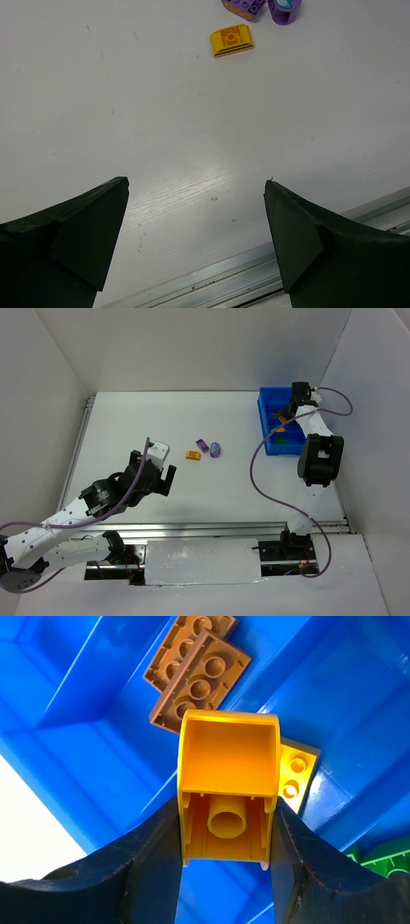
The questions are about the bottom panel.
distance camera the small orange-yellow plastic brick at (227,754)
About 13.3 centimetres.

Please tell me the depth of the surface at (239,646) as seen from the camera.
About 22.5 centimetres.

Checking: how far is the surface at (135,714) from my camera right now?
About 26.7 centimetres.

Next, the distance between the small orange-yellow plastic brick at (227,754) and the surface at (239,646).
About 11.6 centimetres.

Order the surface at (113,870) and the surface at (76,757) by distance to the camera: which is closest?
The surface at (113,870).

